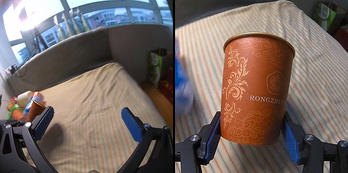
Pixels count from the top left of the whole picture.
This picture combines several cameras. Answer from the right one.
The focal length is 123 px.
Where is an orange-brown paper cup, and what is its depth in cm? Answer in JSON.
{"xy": [256, 87], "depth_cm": 8.6}
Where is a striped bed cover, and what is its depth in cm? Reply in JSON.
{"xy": [324, 89], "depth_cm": 18.6}
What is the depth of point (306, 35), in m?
0.256
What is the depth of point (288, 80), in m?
0.102
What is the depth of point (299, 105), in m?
0.169
